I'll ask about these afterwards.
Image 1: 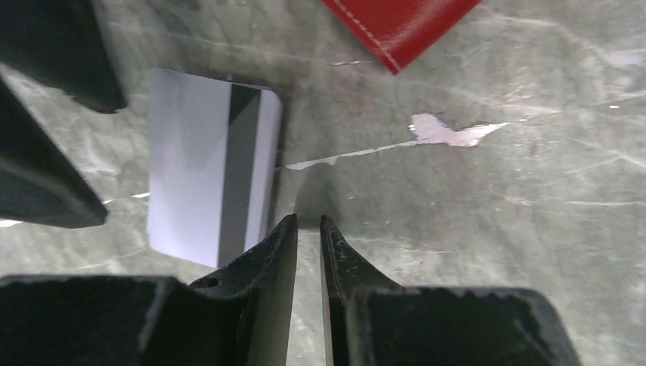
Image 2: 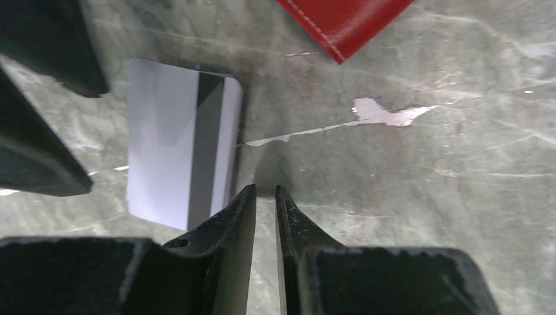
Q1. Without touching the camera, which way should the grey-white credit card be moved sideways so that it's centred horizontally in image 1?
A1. Right

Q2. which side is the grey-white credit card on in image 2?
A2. Left

